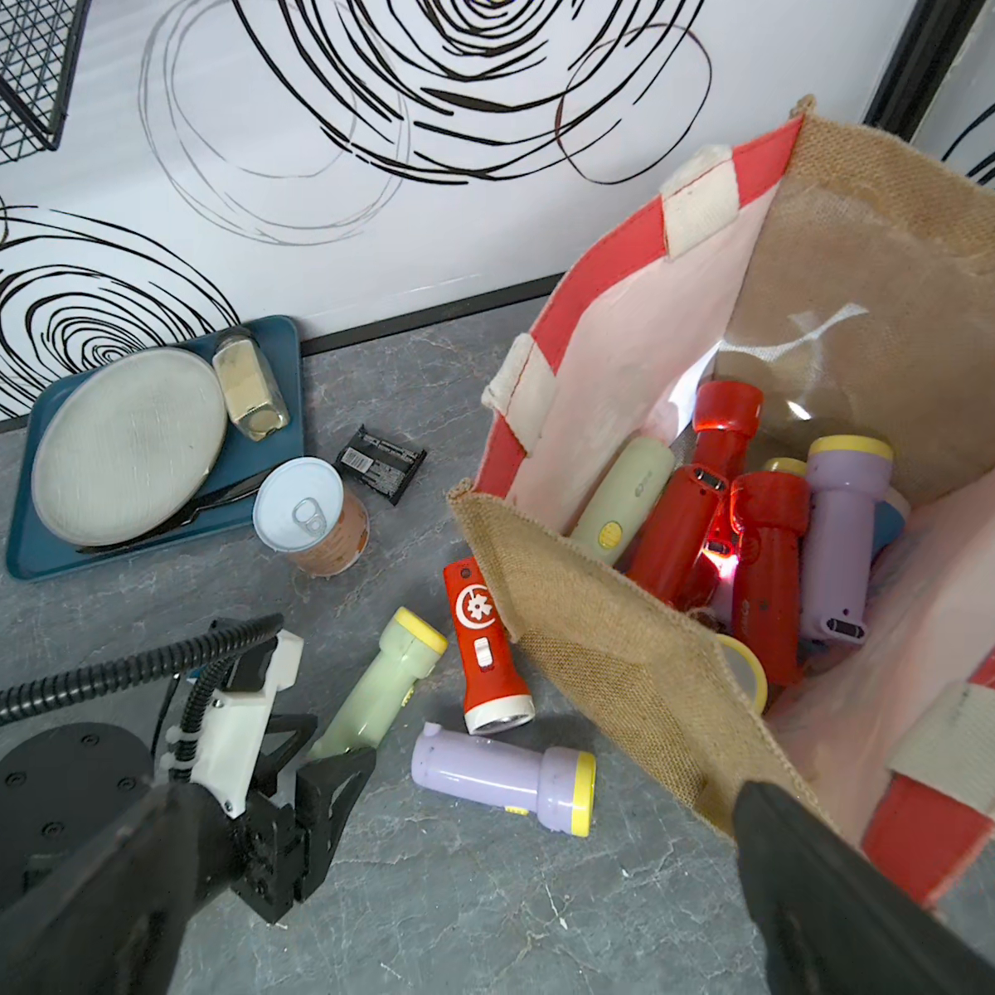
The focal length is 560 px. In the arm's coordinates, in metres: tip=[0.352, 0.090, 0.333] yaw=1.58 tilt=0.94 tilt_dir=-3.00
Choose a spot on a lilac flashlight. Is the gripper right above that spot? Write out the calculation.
Lilac flashlight: at (477, 769)
Where the gripper would land: (554, 800)
Offset right in the image ≈ -0.050 m
Offset up in the image ≈ 0.016 m
Image right, in the arm's axes = (cos(yaw), sin(yaw)) = (cos(1.58), sin(1.58)) = (-0.009, 1.000)
Image up, in the arm's axes = (-sin(yaw), cos(yaw)) = (-1.000, -0.009)
Move = offset right * image right + offset up * image up = -0.050 * (-0.009, 1.000) + 0.016 * (-1.000, -0.009) = (-0.016, -0.050) m
Goal = tip + move = (0.352, 0.090) + (-0.016, -0.050) = (0.336, 0.040) m
Distance to move = sqrt((-0.016)^2 + (-0.050)^2) = 0.052 m
Lined up (within 0.02 m)? 0.052 >= 0.02, so no
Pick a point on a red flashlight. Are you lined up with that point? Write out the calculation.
Red flashlight: at (670, 544)
Where the gripper would land: (554, 800)
Offset right in the image ≈ 0.084 m
Offset up in the image ≈ 0.137 m
Image right, in the arm's axes = (cos(yaw), sin(yaw)) = (cos(1.58), sin(1.58)) = (-0.009, 1.000)
Image up, in the arm's axes = (-sin(yaw), cos(yaw)) = (-1.000, -0.009)
Move = offset right * image right + offset up * image up = 0.084 * (-0.009, 1.000) + 0.137 * (-1.000, -0.009) = (-0.138, 0.083) m
Goal = tip + move = (0.352, 0.090) + (-0.138, 0.083) = (0.214, 0.173) m
Distance to move = sqrt((-0.138)^2 + 0.083^2) = 0.161 m
Lined up (within 0.02 m)? 0.161 >= 0.02, so no
